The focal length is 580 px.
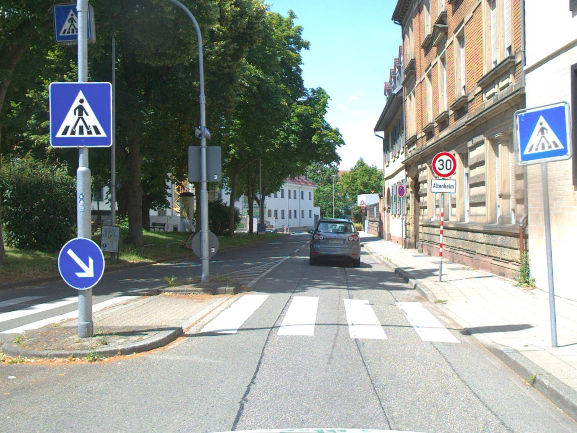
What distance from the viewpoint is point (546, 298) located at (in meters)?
11.1

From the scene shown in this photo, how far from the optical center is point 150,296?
39.1ft

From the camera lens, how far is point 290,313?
965 centimetres

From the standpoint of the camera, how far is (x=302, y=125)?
139ft

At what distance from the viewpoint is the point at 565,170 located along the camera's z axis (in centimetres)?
1092

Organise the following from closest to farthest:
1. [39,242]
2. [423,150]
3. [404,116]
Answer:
1. [39,242]
2. [423,150]
3. [404,116]

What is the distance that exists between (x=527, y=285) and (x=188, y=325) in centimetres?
766

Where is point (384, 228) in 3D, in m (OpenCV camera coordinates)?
(7.23, 0.84, 43.59)

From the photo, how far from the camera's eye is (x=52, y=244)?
70.3 feet

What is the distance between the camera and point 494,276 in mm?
14529

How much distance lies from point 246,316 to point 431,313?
132 inches

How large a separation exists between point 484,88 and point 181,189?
183 feet

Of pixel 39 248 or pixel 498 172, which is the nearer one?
pixel 498 172

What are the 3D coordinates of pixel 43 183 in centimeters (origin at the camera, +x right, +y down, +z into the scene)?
(-851, -109, 2032)

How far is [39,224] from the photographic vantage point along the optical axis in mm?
21391

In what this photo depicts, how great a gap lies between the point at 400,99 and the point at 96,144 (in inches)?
1016

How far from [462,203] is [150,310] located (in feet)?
41.4

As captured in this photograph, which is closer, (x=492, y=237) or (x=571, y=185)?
(x=571, y=185)

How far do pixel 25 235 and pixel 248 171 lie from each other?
33.8 metres

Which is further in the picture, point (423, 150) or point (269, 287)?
point (423, 150)

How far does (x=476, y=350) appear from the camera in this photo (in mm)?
7235

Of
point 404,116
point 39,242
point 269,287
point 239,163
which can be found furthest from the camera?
point 239,163

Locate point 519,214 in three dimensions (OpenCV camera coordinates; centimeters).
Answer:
(535, -4, 1342)
